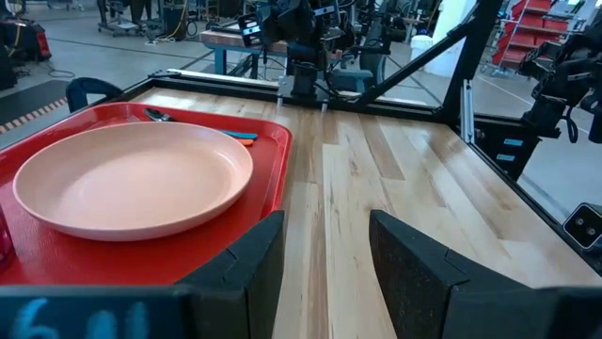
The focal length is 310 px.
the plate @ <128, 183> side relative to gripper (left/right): Left.
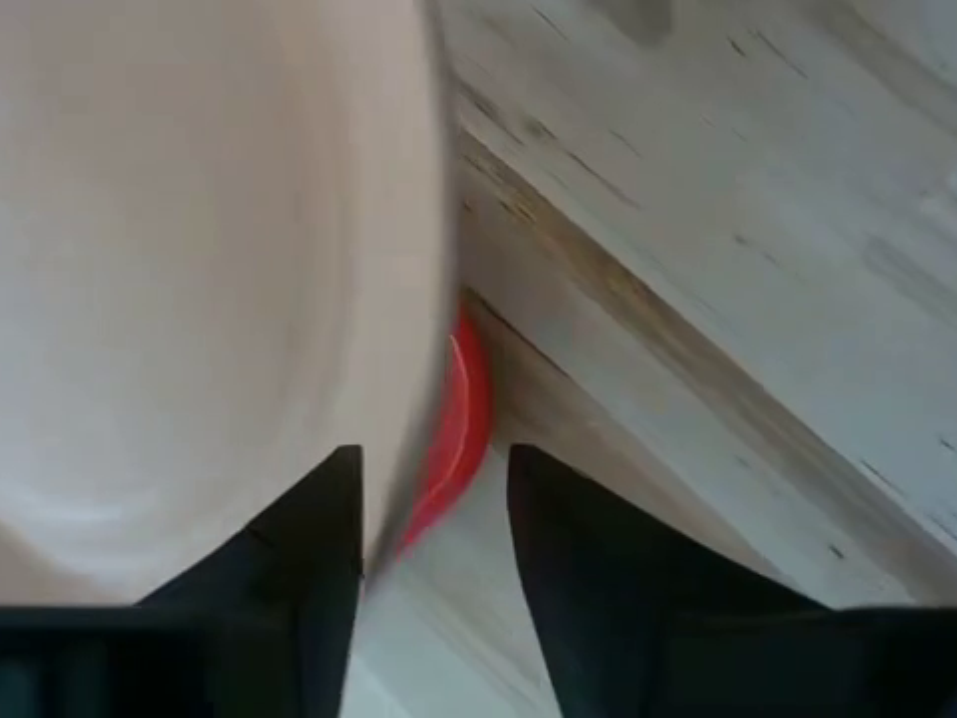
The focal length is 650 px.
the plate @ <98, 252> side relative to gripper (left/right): Left.
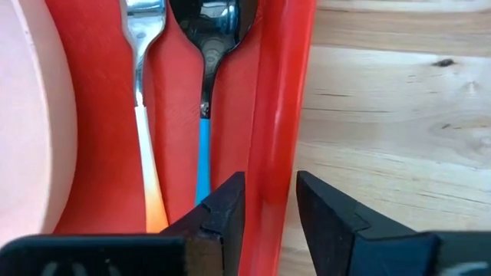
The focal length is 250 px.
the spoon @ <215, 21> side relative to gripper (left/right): Left.
